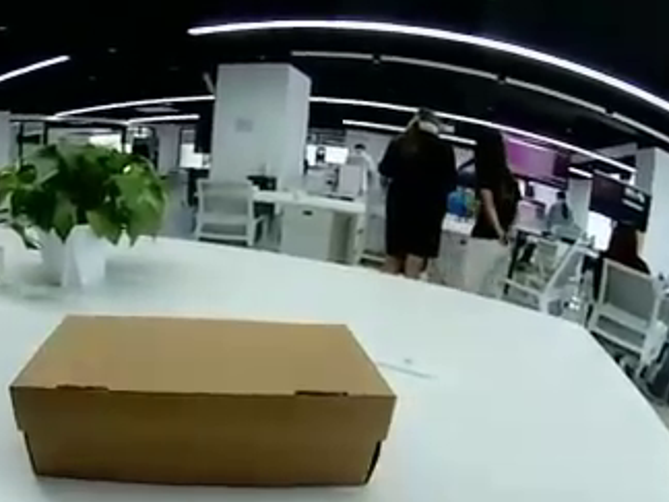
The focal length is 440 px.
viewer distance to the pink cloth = Not in this picture.
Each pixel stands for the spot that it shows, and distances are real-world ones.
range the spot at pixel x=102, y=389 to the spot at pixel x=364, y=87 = 6.77 meters.
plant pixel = x=77, y=197
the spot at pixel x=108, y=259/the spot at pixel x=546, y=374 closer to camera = The spot at pixel x=546, y=374.
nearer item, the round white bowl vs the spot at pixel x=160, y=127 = Not visible.
